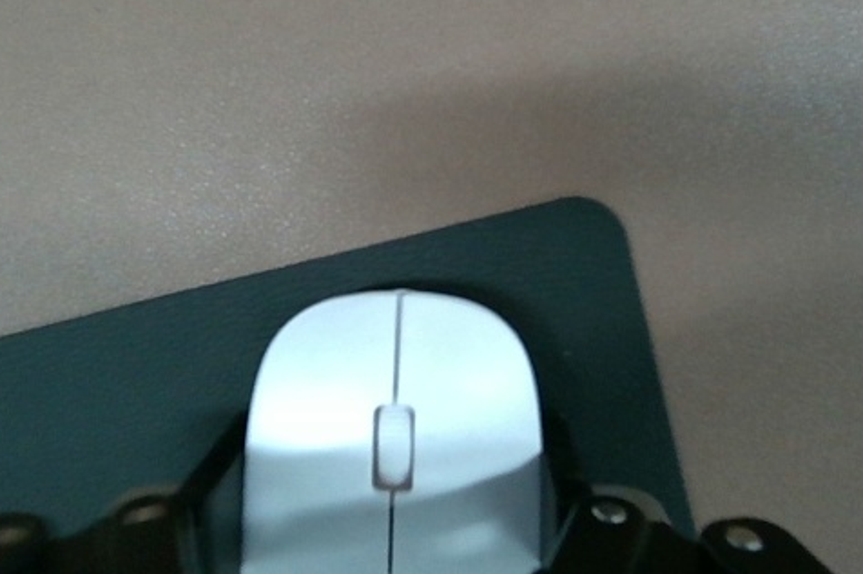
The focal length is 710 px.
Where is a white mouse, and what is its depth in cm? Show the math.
Pixel: (394, 446)
Endpoints: (245, 460), (539, 460)
Size in the image = 539 - 245 = 294 px
Actual size: about 5.5 cm
Distance from the camera = focal length * actual size / size in the image = 710 * 5.5 / 294 = 13.3 cm
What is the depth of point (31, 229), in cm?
15.7
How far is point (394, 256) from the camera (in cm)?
15.2
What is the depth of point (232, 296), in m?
0.15
